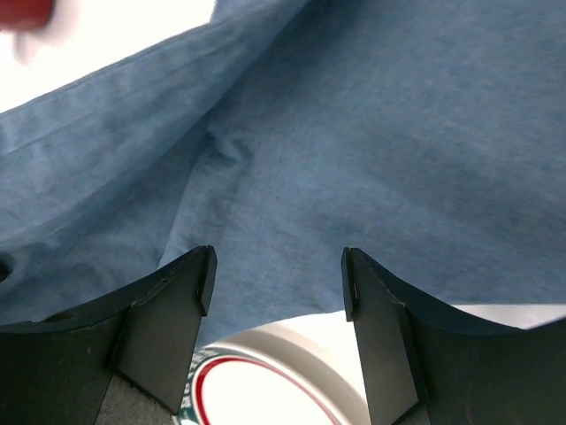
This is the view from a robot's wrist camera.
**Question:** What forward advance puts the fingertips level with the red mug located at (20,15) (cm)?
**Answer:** About 21.2 centimetres.

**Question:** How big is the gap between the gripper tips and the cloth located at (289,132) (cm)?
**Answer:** About 7.9 centimetres.

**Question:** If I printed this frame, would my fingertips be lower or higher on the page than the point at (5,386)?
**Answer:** Higher.

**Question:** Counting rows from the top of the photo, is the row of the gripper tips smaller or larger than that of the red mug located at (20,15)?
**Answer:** Larger.

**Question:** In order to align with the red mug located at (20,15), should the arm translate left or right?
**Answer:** Left.

